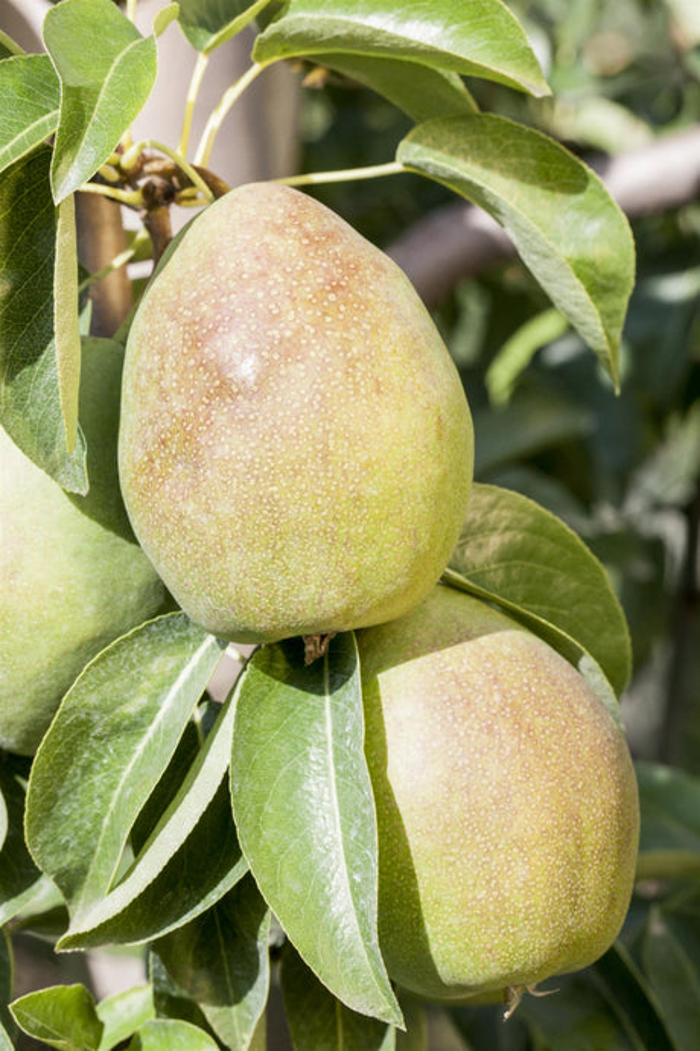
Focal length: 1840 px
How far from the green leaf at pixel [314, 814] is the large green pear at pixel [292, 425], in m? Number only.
0.080
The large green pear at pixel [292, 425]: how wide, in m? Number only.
0.071
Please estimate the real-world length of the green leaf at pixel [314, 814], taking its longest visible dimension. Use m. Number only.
0.075
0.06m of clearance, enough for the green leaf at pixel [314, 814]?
Yes.
